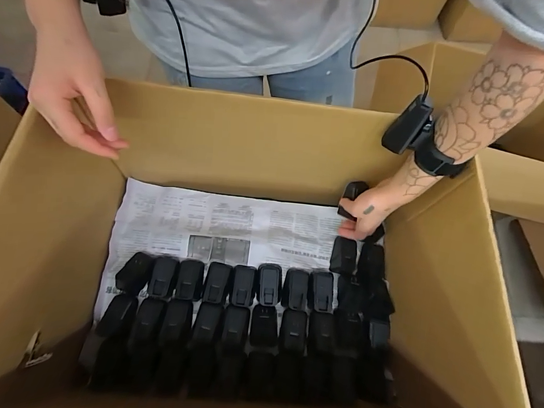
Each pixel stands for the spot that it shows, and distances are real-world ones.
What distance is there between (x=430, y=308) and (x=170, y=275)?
39.4 centimetres

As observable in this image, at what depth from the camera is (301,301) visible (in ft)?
1.68

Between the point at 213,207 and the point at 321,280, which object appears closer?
the point at 321,280

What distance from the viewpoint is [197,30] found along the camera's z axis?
419 mm

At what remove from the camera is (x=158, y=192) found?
0.60 meters

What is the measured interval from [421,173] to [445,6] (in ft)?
4.94

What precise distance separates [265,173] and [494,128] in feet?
1.29

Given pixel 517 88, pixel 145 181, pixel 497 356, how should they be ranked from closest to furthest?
pixel 517 88
pixel 497 356
pixel 145 181

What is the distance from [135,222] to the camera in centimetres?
57.8

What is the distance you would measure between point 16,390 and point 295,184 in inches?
19.58

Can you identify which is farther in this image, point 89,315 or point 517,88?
point 89,315

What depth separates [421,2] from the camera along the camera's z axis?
141.0 cm

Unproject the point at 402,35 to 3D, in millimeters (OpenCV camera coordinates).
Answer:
(633, -819, 1485)

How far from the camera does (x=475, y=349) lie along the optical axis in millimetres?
325

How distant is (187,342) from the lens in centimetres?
50.5

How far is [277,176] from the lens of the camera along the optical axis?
615 millimetres

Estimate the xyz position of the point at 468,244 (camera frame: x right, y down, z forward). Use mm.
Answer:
(228, 48, 355)

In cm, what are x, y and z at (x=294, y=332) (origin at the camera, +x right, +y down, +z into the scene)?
(3.6, 20.8, 49.2)

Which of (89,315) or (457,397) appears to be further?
(89,315)

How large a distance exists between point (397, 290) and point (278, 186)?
0.945 ft

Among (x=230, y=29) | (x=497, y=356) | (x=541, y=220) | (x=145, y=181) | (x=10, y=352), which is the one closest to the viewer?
(x=497, y=356)

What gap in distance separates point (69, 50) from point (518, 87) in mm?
406

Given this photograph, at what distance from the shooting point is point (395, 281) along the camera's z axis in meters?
0.52
